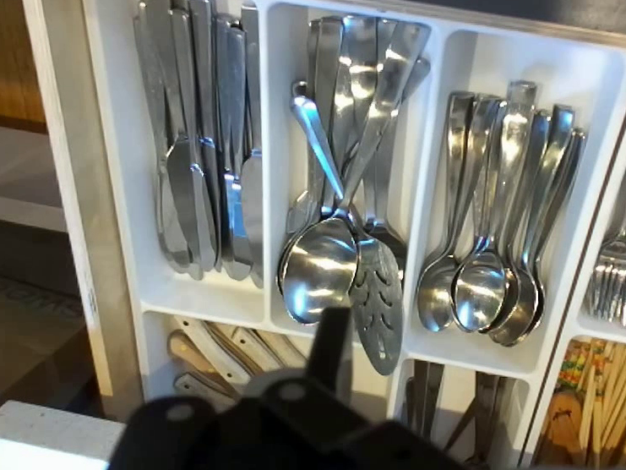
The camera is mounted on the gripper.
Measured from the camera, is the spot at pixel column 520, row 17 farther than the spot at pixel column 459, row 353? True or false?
false

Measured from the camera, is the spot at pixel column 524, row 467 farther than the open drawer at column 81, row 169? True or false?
true

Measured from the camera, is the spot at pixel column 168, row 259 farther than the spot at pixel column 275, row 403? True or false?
true

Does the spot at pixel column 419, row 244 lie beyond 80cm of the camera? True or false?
false

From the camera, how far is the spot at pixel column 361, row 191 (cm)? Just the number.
48.8

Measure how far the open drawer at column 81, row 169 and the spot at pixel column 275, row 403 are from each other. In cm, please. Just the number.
40.7

